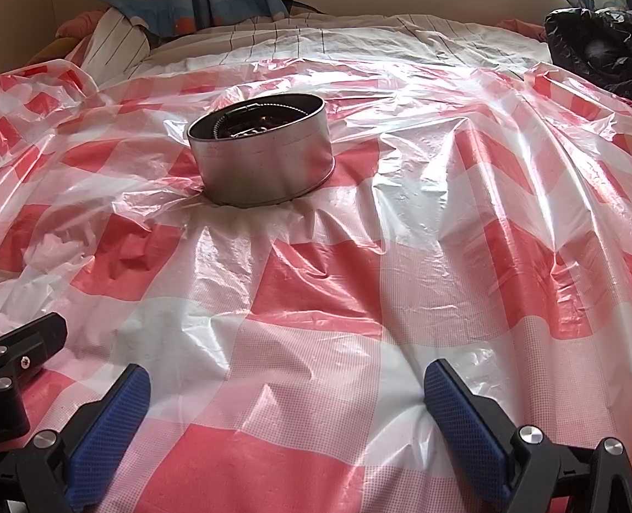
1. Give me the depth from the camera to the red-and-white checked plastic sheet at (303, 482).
79 millimetres
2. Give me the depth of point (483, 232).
151 millimetres
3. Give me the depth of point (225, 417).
99 millimetres
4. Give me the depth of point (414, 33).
675 millimetres
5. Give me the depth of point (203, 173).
215 millimetres
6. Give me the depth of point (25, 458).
44 millimetres
